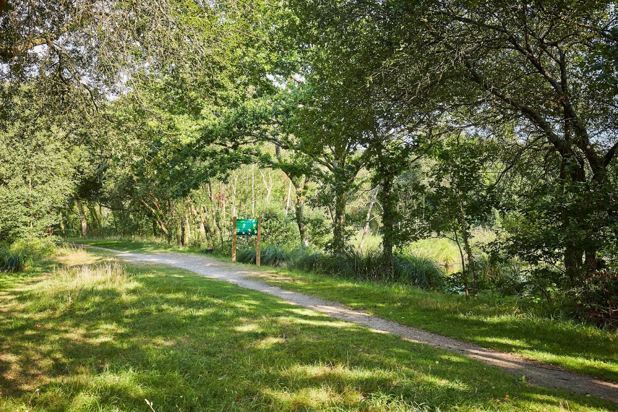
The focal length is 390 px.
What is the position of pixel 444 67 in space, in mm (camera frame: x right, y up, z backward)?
(2384, 2446, -6855)

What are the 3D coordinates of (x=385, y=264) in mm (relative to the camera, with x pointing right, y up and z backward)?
(2149, -1647, -11000)

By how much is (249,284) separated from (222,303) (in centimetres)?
288

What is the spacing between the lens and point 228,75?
27.9 feet

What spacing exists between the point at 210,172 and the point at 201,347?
11089 mm

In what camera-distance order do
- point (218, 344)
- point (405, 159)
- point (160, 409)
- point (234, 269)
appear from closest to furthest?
1. point (160, 409)
2. point (218, 344)
3. point (405, 159)
4. point (234, 269)

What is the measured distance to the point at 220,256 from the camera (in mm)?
16953

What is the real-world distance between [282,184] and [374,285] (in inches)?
1019

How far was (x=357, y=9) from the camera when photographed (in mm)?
7441

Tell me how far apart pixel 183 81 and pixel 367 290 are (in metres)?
5.96

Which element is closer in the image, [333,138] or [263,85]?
[333,138]

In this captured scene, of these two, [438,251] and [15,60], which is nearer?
[15,60]

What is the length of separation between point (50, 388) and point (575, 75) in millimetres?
9590

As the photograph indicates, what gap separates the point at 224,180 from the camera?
627 inches

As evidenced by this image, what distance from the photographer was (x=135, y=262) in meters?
13.6

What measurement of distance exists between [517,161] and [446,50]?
3.25 meters

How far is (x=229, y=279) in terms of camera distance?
1079 cm

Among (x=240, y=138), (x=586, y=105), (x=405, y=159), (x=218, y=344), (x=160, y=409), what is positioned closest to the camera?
(x=160, y=409)

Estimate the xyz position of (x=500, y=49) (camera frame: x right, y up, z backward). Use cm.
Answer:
(385, 314, -784)

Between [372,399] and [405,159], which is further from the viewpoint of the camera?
[405,159]

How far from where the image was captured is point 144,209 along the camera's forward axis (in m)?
27.7

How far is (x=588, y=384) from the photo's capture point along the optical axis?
13.5ft

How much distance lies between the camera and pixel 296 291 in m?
9.29
